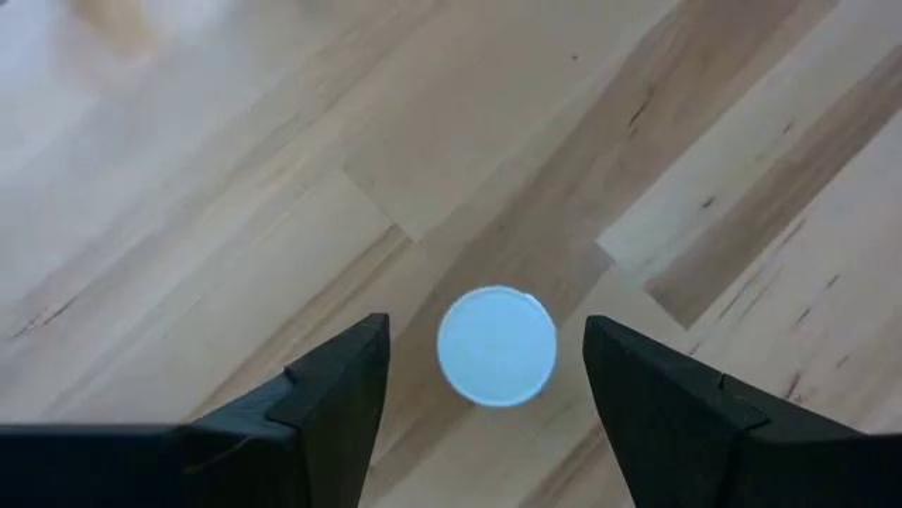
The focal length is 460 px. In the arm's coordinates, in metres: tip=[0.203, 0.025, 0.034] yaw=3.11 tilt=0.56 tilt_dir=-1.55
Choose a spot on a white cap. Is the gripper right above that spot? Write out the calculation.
White cap: at (496, 330)
Spot straight below the gripper: (496, 337)
Error right in the picture ≈ 0.000 m
Error up in the picture ≈ 0.001 m
Picture right, in the arm's axes = (cos(yaw), sin(yaw)) = (cos(3.11), sin(3.11)) = (-1.000, 0.032)
Picture up, in the arm's axes = (-sin(yaw), cos(yaw)) = (-0.032, -1.000)
Move = error right × picture right + error up × picture up = 0.000 × (-1.000, 0.032) + 0.001 × (-0.032, -1.000) = (0.000, -0.001) m
Goal = tip + move = (0.203, 0.025) + (0.000, -0.001) = (0.203, 0.024) m
Distance to move = √(0.000² + (-0.001)²) = 0.001 m
Lined up (within 0.02 m)? 0.001 < 0.02, so yes
